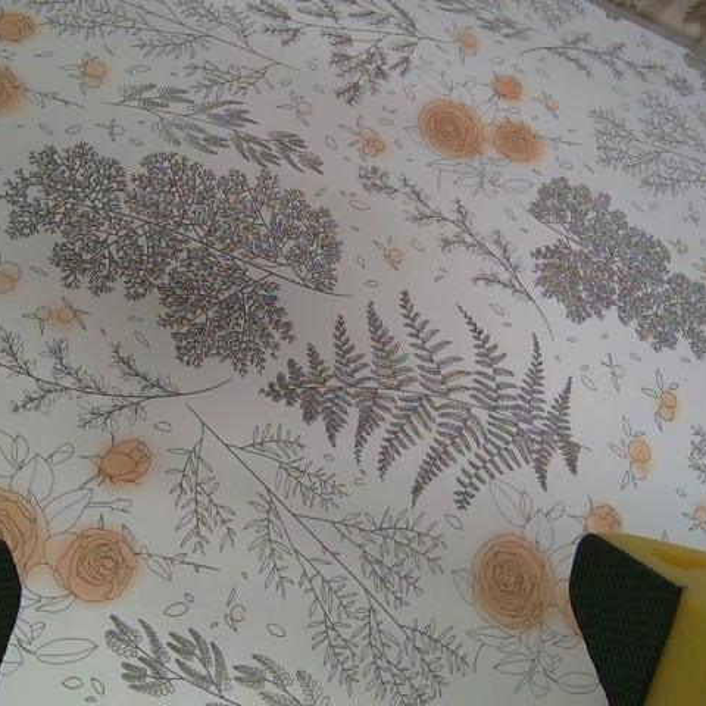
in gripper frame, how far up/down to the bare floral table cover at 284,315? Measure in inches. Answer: down by 1.1 inches
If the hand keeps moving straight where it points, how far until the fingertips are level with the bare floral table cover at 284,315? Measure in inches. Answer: 6.9 inches
